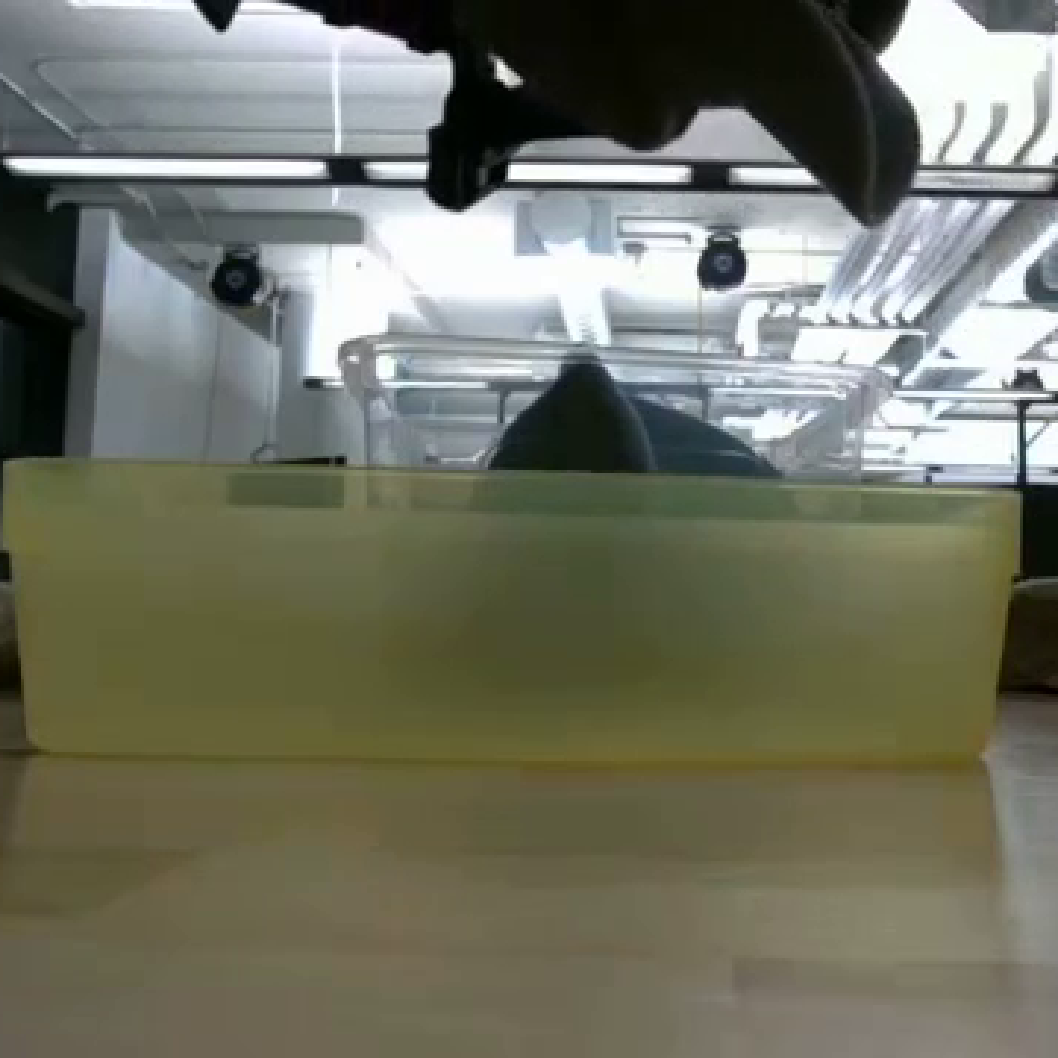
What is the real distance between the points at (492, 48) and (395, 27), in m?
0.042
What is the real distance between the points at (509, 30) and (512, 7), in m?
0.015
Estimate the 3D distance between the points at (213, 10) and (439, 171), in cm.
12.2
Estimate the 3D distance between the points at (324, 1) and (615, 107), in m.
0.136
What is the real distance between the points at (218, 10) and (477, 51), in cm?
12.0
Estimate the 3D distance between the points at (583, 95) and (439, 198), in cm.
8.1
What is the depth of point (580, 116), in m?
0.416
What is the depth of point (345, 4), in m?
0.410
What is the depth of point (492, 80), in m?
0.436
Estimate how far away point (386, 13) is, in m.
0.410
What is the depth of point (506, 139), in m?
0.423
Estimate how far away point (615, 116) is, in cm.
41.7
